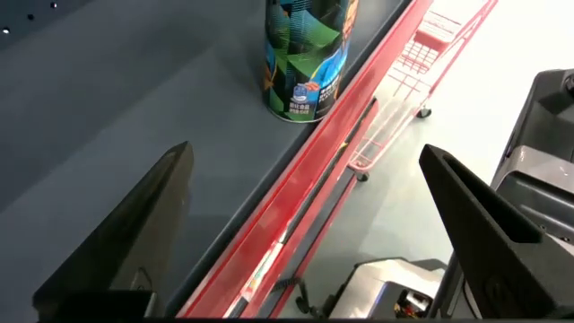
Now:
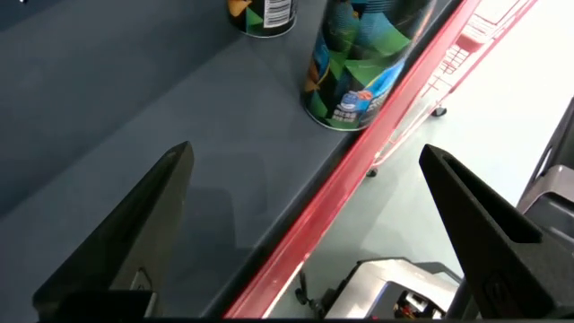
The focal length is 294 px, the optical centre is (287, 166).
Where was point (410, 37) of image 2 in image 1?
[337, 29]
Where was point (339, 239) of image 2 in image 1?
[337, 245]
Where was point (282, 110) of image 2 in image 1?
[245, 109]
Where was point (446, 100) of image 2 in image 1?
[428, 101]
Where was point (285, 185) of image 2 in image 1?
[248, 174]
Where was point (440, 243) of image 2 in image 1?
[436, 241]
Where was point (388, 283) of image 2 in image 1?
[387, 283]
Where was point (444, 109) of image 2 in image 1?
[429, 111]
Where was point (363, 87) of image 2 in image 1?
[309, 78]
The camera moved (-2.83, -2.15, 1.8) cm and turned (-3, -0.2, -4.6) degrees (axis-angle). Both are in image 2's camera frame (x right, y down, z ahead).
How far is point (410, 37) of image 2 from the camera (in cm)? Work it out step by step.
Same point in image 1: (337, 29)
Lens distortion: small
Without the rotation = (337, 29) rotated by (3, 0.2, 4.6) degrees = (351, 14)
Parallax in x = 351 − 410 = -59 px
Pixels from centre = 351 − 287 = 64 px
Depth = (focal length × move right − pixels from centre × move ahead) / parallax = (294 × (-2.83) − 64 × 1.8) / (-59) = (-832.02 − 115.2) / (-59) = -947.22 / (-59) = 16.1 cm
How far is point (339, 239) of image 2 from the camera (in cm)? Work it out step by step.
Same point in image 1: (337, 245)
Lens distortion: small
Without the rotation = (337, 245) rotated by (3, 0.2, 4.6) degrees = (332, 232)
Parallax in x = 332 − 339 = -7 px, too small to triangulate
Depth ≈ 116.3 cm
